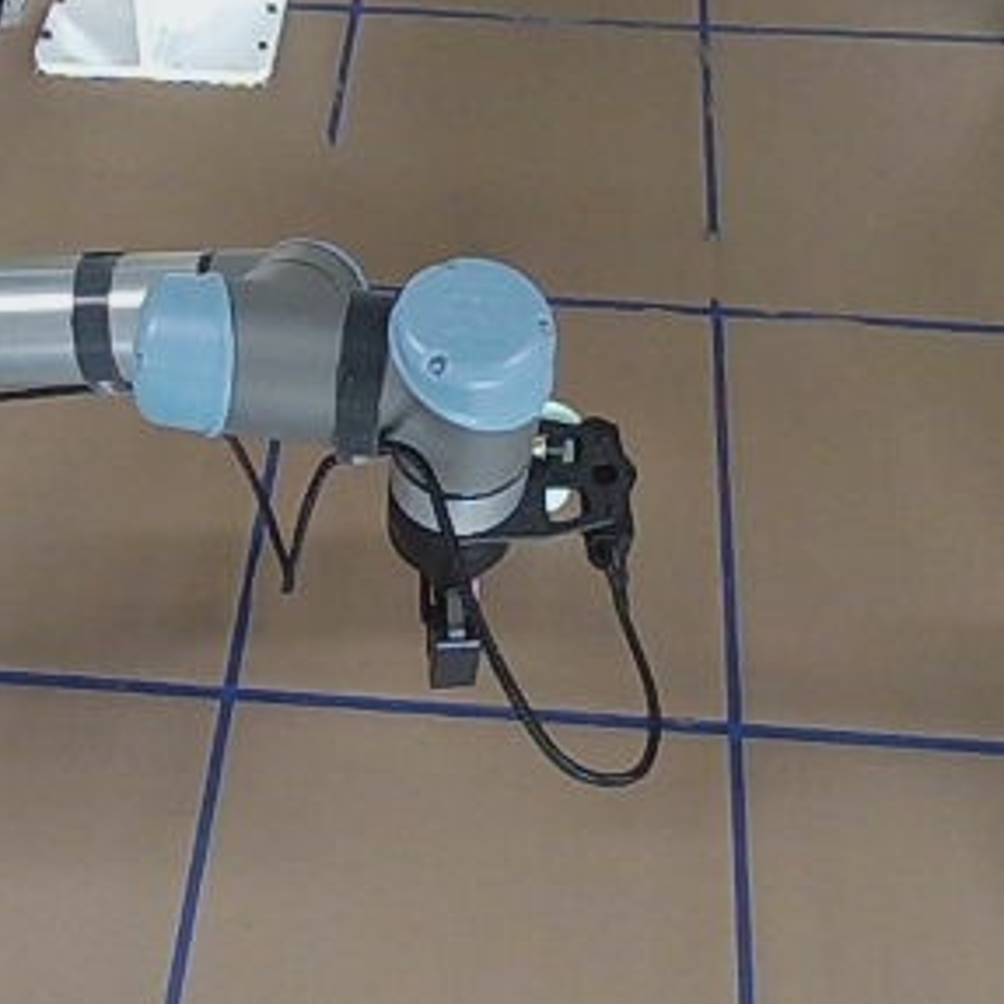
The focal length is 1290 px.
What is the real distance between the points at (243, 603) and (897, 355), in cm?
63.8
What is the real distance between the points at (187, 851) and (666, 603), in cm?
42.0
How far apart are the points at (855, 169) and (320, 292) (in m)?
0.89
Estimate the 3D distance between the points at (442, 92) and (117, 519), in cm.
58.3
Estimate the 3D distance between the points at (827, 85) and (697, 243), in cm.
27.6
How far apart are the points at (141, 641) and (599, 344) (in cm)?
48.6
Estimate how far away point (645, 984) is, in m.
0.91
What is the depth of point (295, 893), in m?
0.94
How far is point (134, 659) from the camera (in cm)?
103.9
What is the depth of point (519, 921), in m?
0.93
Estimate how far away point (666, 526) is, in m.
1.11
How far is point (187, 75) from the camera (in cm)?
141.1
